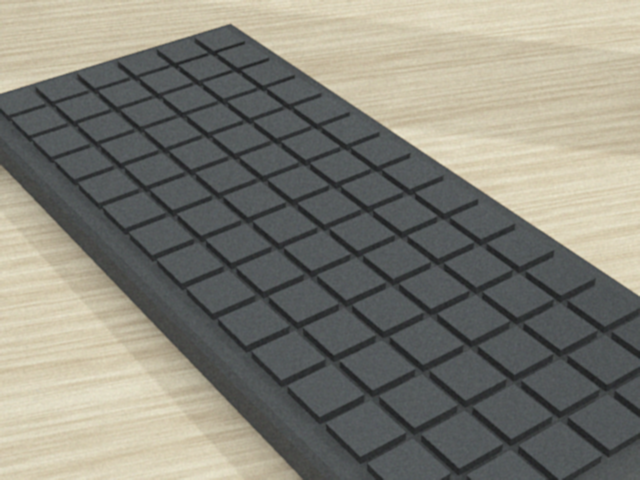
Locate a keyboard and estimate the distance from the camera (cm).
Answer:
[332, 270], 40.5 cm

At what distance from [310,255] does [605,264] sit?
0.351 feet

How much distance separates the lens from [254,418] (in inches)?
14.32

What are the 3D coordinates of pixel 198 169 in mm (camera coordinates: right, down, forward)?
(-45, -26, 457)

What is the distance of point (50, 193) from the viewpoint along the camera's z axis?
44.9cm

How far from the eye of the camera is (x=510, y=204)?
0.467 meters

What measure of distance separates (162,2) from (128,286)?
0.238m

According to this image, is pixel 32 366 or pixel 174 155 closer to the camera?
pixel 32 366

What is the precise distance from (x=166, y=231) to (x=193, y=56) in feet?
0.424

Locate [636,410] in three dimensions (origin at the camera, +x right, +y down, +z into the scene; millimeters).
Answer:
(91, 49, 354)

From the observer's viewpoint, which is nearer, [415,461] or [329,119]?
[415,461]

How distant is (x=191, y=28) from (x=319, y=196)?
0.592ft

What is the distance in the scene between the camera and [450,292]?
0.396m

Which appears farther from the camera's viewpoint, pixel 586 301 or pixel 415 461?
pixel 586 301

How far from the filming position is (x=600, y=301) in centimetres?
39.2

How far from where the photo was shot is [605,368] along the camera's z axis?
0.366 m

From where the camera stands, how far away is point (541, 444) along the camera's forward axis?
341 millimetres

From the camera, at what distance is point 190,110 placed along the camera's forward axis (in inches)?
19.33
